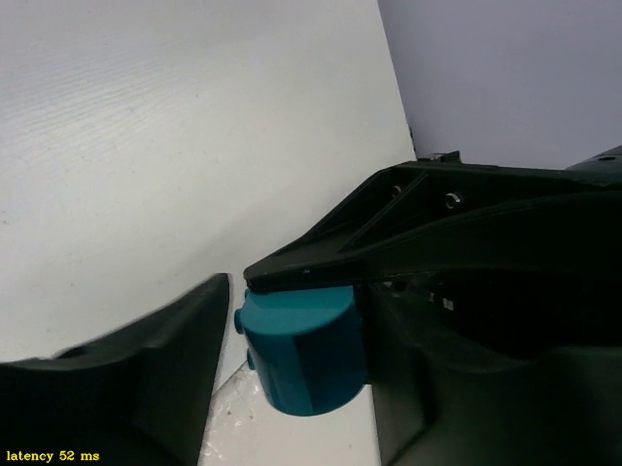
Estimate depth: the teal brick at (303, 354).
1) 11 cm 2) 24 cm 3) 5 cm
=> 1
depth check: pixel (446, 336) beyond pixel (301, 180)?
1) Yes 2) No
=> 2
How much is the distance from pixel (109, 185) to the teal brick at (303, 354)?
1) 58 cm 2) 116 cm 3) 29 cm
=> 3
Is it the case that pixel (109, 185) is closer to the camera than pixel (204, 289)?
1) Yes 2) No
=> 2
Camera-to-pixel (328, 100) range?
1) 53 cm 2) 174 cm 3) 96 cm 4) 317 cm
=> 1
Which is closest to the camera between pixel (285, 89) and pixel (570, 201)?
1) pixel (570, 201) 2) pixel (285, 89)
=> 1
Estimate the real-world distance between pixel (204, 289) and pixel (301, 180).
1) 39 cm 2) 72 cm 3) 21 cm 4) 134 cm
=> 1
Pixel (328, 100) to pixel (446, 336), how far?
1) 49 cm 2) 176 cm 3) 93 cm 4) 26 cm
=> 1
